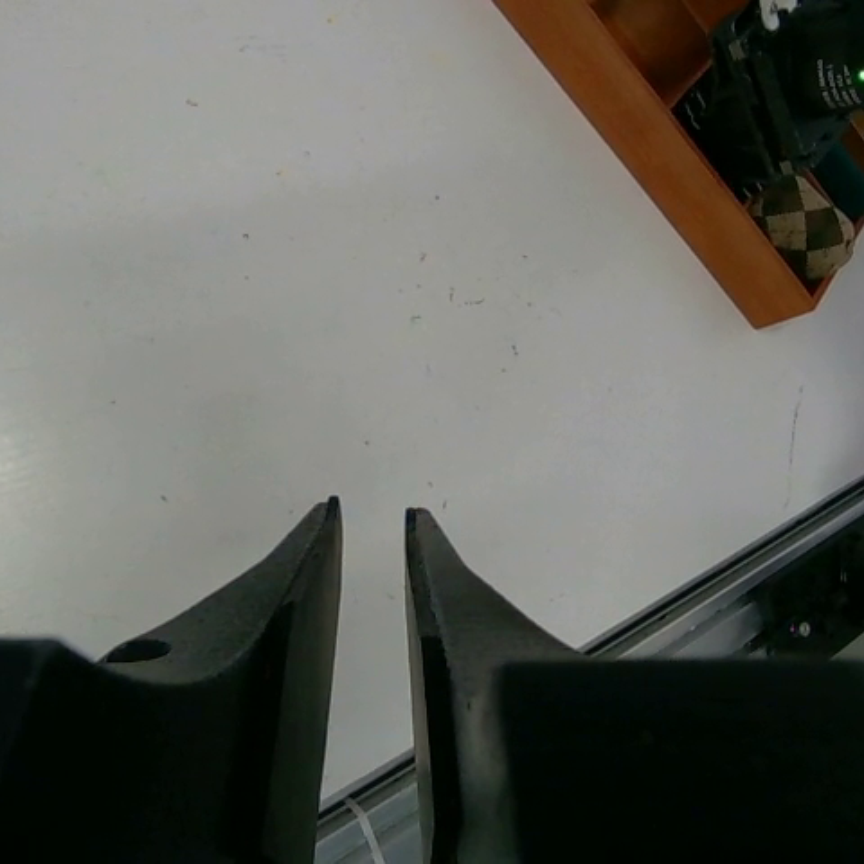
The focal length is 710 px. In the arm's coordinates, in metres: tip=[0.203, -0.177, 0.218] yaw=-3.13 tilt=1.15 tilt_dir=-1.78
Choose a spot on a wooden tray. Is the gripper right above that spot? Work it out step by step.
Wooden tray: pixel (625, 58)
Spot straight below the gripper: (196, 557)
Offset right in the image ≈ 0.231 m
Offset up in the image ≈ 0.317 m
Image right, in the arm's axes = (cos(yaw), sin(yaw)) = (cos(-3.13), sin(-3.13)) = (-1.000, -0.012)
Image up, in the arm's axes = (-sin(yaw), cos(yaw)) = (0.012, -1.000)
Move = offset right × image right + offset up × image up = 0.231 × (-1.000, -0.012) + 0.317 × (0.012, -1.000) = (-0.227, -0.320) m
Target = tip + move = (0.203, -0.177) + (-0.227, -0.320) = (-0.024, -0.497) m
Distance to move = √((-0.227)² + (-0.320)²) = 0.392 m
Lined up (within 0.02 m)? 0.392 ≥ 0.02, so no
